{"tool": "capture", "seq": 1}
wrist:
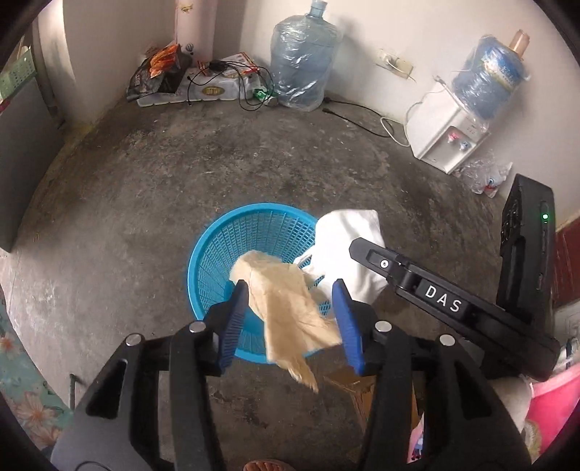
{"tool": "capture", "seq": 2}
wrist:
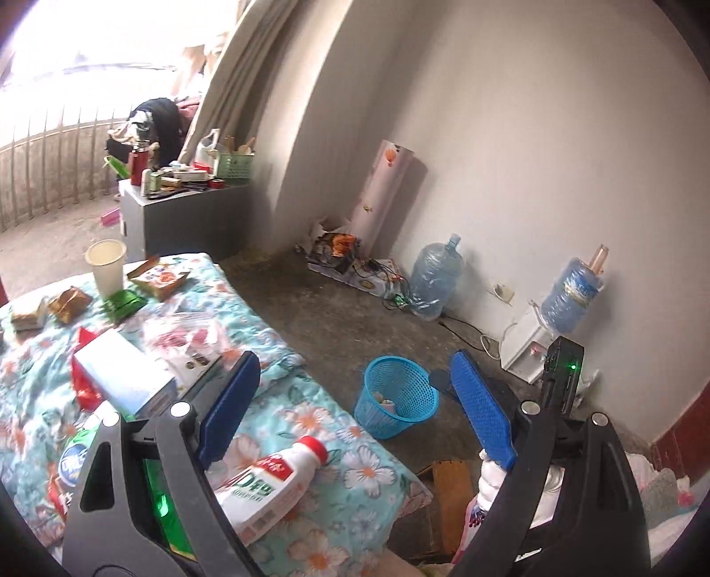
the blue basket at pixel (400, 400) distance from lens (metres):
0.925
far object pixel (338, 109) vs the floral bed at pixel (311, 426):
pixel (338, 109)
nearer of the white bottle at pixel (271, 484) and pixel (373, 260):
white bottle at pixel (271, 484)
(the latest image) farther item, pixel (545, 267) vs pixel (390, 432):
pixel (545, 267)
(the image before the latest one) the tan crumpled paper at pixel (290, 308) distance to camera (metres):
0.164
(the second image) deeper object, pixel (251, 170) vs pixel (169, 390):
pixel (251, 170)
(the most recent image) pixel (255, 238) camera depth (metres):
1.440
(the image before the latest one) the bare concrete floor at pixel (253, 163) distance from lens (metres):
0.677
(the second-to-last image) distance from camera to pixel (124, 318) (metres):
0.407
